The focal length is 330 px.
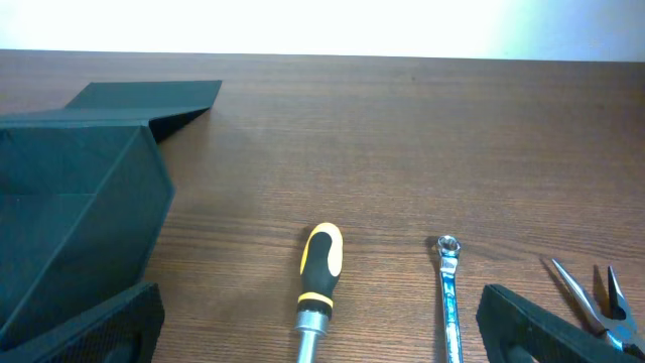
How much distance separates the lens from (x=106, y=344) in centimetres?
7.2

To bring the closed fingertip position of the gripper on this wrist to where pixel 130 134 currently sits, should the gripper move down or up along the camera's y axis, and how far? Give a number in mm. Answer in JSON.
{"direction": "up", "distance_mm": 74}

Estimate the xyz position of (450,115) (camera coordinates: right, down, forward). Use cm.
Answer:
(17.6, -8.7, 43.7)

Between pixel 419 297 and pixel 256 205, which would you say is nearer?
pixel 419 297

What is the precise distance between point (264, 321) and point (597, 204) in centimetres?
33.3

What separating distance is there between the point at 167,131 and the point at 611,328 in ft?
1.506

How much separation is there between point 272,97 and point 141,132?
228 millimetres

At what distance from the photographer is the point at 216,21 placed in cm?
55.9

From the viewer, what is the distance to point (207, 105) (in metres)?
0.456

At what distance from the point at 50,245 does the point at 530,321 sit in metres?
0.348

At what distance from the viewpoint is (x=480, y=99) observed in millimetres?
469

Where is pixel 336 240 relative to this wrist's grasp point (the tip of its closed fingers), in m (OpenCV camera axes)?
(0.013, 0.011, 0.155)

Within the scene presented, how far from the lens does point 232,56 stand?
57.8 centimetres

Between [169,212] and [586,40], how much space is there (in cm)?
69.7

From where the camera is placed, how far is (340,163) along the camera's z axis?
0.363m

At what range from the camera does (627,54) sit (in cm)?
56.3

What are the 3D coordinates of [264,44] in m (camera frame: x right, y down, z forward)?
(-0.098, -0.242, 0.582)

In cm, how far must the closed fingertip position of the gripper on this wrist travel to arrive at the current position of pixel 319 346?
14.8

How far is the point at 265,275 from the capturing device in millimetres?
261

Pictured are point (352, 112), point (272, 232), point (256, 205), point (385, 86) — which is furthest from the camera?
point (385, 86)

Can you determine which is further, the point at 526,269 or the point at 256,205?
the point at 256,205

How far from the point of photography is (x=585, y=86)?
501mm

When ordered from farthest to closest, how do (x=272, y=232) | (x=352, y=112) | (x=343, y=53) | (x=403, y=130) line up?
(x=343, y=53)
(x=352, y=112)
(x=403, y=130)
(x=272, y=232)

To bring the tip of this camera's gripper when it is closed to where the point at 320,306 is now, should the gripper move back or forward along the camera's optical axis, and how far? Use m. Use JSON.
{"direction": "forward", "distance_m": 0.122}

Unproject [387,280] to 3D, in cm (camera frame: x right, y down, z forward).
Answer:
(5.4, 7.9, 25.8)

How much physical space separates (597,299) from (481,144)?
19.7 cm

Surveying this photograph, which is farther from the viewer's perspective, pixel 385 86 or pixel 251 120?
pixel 385 86
